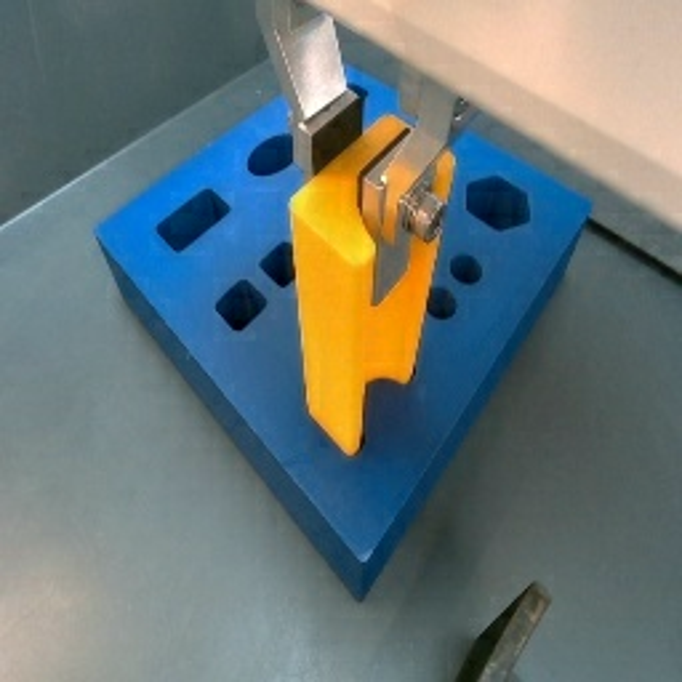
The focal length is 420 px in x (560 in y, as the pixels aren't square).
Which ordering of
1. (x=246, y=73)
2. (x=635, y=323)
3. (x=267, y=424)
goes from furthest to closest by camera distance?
1. (x=246, y=73)
2. (x=635, y=323)
3. (x=267, y=424)

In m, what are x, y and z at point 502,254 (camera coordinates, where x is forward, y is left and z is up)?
(0.243, -0.099, 0.038)

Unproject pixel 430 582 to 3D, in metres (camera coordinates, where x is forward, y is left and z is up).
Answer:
(0.206, -0.048, -0.090)

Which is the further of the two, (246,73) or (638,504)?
(246,73)

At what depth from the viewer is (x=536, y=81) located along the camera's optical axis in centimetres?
6.6

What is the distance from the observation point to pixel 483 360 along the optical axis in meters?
0.21

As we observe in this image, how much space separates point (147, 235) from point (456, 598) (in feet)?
0.77

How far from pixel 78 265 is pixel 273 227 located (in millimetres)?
171

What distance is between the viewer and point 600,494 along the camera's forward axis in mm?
225

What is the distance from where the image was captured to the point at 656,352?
268 millimetres

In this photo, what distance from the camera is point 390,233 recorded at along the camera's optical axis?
0.381 feet

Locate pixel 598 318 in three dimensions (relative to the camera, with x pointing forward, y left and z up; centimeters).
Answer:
(28.2, -18.1, 1.2)

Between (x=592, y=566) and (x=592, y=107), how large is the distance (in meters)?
0.20

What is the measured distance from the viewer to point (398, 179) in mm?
109

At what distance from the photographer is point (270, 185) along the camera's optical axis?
279 mm

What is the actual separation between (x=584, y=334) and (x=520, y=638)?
19.6cm

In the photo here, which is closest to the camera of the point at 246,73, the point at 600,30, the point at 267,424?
the point at 600,30

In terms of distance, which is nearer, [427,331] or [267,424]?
[267,424]

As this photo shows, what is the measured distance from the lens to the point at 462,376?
0.20 meters

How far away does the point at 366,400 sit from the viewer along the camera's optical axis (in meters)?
0.20

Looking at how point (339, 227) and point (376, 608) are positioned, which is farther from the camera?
point (376, 608)
